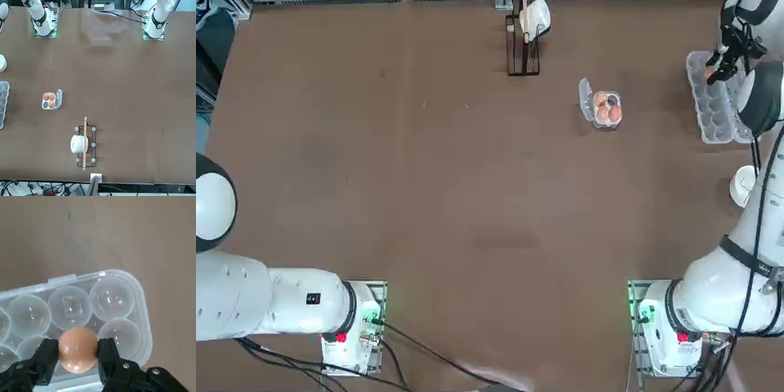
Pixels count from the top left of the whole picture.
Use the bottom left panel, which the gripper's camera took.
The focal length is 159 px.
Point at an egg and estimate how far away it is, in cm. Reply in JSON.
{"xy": [77, 353], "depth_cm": 12.1}
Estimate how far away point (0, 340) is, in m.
0.182
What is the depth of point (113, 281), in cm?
17.6
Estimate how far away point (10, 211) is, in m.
0.199
